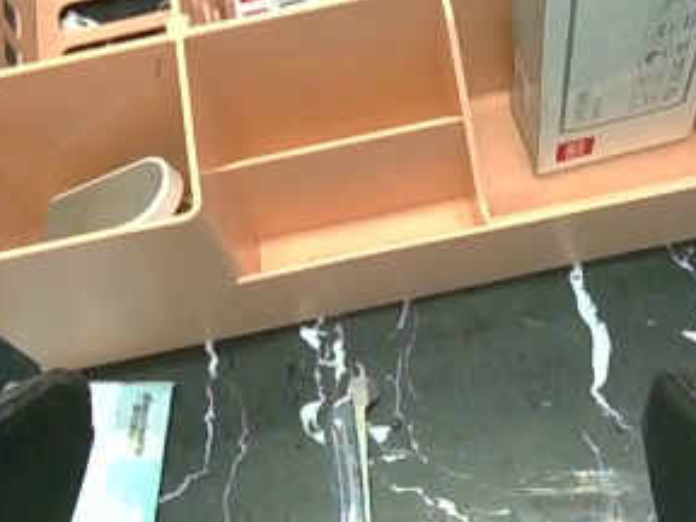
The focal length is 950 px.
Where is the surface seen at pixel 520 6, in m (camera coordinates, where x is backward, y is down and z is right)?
(-0.273, -0.074, 0.050)

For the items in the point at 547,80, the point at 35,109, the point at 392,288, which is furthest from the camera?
the point at 392,288

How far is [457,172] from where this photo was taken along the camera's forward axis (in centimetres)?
31.9

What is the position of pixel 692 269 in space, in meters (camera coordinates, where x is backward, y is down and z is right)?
(-0.326, 0.003, 0.121)

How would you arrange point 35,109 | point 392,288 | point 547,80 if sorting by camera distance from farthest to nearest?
point 392,288, point 35,109, point 547,80

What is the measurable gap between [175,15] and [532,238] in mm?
132

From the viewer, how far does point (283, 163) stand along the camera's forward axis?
300 mm

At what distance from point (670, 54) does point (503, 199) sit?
3.04 inches

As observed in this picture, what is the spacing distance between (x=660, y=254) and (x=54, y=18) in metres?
0.267

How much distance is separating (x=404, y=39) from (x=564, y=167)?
69 mm

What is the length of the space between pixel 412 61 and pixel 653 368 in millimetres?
130

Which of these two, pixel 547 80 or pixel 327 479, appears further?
pixel 327 479

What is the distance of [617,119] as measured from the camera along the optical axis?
0.961ft

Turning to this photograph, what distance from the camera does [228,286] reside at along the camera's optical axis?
0.305 metres

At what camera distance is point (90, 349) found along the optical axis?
329 mm

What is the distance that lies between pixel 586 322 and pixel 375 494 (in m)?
0.093

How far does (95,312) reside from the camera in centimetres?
30.5

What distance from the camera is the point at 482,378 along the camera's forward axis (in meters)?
0.321

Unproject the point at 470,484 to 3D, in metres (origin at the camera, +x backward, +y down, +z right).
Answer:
(-0.307, 0.073, 0.040)

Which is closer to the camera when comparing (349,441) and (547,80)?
(547,80)

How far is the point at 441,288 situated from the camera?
334 mm

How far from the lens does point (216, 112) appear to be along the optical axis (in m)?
0.310
